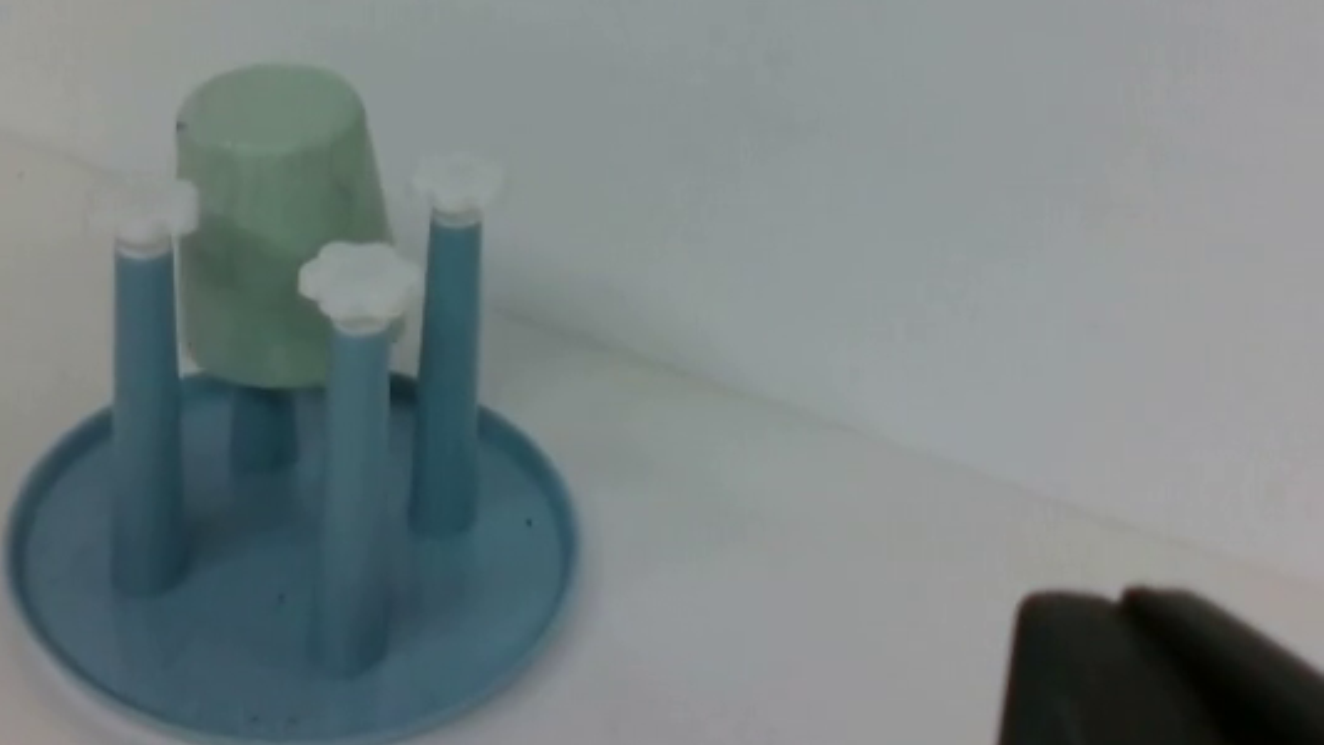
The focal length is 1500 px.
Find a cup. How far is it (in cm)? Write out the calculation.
Pixel: (269, 227)
Opposite edges: (278, 64), (290, 385)
Apparent size = √((290 - 278)² + (385 - 64)²) = 321 px
Actual size ≈ 9.2 cm
Distance from the camera = focal length · actual size / apparent size = 1500 · 9.2 / 321 = 43.0 cm
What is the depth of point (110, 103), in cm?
66.8
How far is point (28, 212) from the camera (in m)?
0.63
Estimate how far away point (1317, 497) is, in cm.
50.0
